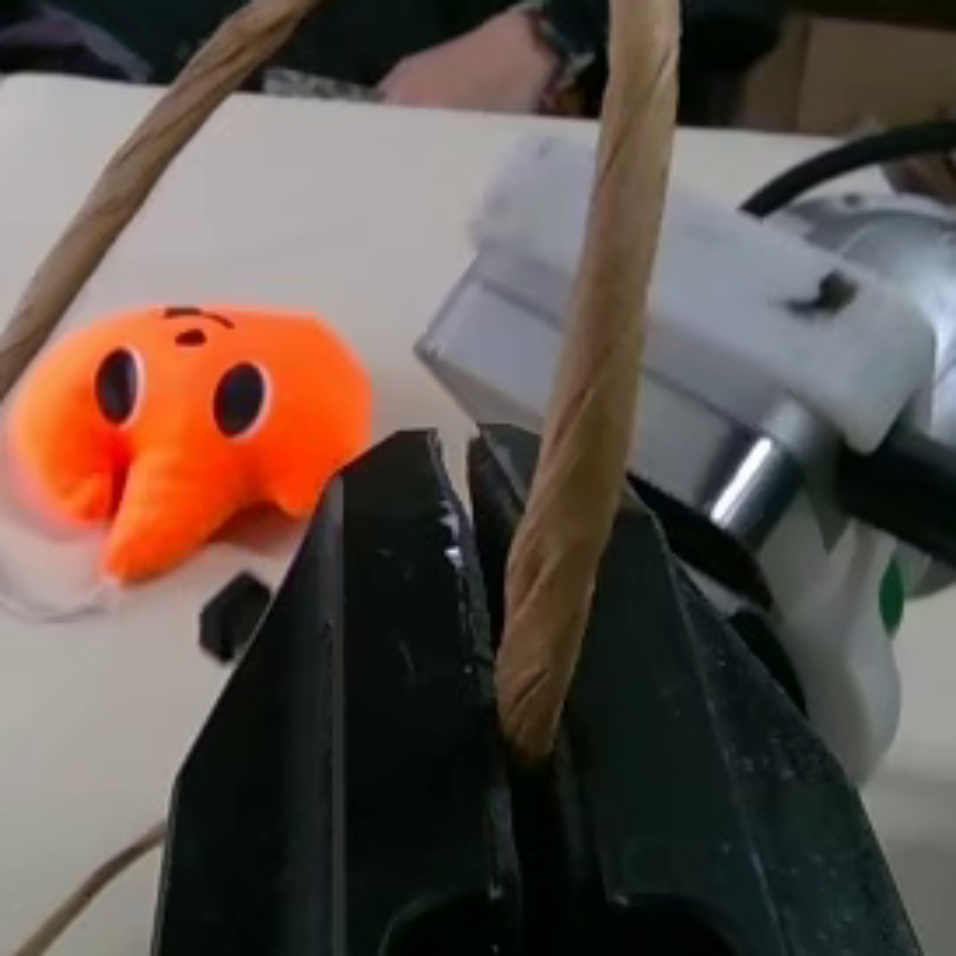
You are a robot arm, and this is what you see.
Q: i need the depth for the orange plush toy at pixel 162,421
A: around 14.8in
